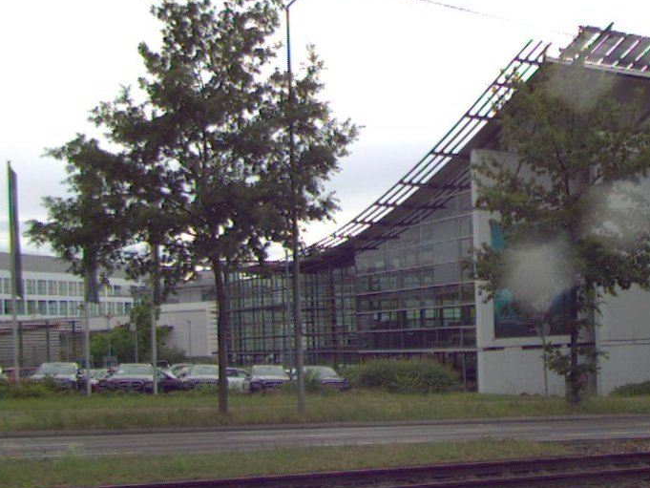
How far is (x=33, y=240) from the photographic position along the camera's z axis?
81.2 ft

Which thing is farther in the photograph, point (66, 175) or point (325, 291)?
point (325, 291)

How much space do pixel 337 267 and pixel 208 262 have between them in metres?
41.4

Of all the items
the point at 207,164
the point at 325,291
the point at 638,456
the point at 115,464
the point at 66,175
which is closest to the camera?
the point at 115,464

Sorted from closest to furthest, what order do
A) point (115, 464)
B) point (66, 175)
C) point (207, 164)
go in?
point (115, 464) < point (207, 164) < point (66, 175)

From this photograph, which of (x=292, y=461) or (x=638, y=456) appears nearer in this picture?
(x=292, y=461)

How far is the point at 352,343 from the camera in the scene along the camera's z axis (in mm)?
62969

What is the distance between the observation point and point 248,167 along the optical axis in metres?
27.2

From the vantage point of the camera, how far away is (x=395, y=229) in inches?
2370

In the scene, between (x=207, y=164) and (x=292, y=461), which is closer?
(x=292, y=461)

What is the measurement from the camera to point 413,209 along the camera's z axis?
5812 centimetres

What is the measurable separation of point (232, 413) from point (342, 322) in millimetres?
41994

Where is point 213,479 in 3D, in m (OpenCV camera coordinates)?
(-1.28, 2.62, 10.69)

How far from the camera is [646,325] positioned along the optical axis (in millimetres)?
53722

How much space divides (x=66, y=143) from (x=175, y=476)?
14565mm

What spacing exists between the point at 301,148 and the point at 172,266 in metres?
4.83

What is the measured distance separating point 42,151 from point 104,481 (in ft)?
50.9

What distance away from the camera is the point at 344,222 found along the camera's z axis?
6049 centimetres

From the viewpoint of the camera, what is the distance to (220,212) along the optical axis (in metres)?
23.1

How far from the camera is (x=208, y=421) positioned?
77.5ft

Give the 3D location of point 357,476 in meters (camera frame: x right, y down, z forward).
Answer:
(0.41, 2.78, 11.51)

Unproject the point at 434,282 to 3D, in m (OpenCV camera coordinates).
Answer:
(6.57, 2.21, 55.74)

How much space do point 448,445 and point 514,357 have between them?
3784 cm
